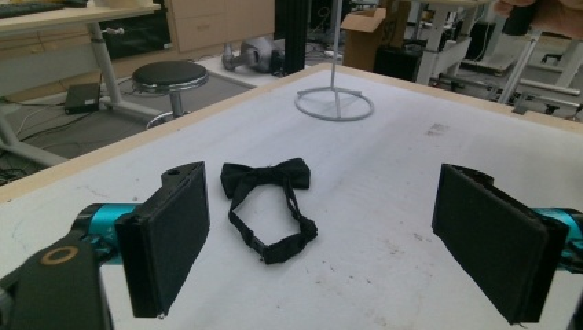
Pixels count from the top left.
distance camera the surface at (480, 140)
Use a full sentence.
The camera sees the surface at (480, 140) at a depth of 0.44 m.
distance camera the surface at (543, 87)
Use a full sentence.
The camera sees the surface at (543, 87) at a depth of 2.44 m.
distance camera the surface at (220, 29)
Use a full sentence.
The camera sees the surface at (220, 29) at a depth of 2.95 m.
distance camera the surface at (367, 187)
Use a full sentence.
The camera sees the surface at (367, 187) at a depth of 0.34 m.
